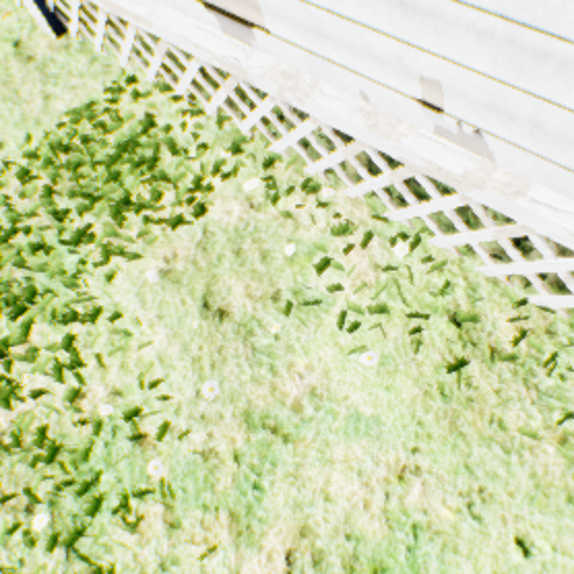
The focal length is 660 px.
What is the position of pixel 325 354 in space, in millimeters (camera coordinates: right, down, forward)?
(199, 334, 3225)

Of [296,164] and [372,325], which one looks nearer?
[372,325]

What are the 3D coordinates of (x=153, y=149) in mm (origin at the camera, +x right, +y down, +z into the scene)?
(-793, -832, 4157)

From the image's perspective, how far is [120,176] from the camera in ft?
13.6

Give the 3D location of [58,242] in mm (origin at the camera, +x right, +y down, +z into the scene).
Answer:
(-1283, -246, 3925)

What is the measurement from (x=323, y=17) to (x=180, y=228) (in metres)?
1.68

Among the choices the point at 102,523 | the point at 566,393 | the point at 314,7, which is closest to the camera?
the point at 314,7

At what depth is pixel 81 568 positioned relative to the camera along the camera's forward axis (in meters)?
2.94

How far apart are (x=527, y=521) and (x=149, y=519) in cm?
167

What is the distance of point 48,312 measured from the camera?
142 inches

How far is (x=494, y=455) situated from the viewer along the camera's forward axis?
2.77 m

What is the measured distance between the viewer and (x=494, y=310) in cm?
311

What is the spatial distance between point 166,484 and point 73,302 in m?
1.17

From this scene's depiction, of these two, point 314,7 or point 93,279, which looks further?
point 93,279

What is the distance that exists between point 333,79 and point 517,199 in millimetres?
953

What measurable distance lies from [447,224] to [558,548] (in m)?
1.66

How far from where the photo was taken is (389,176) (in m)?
3.19

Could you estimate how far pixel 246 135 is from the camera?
13.5 feet

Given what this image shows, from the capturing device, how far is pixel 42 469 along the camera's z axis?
325cm

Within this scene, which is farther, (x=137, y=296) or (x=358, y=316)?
(x=137, y=296)

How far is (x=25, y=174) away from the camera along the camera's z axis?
4362 millimetres

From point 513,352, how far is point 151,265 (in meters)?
1.99

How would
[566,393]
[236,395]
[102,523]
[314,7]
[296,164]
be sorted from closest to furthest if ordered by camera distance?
[314,7] < [566,393] < [102,523] < [236,395] < [296,164]
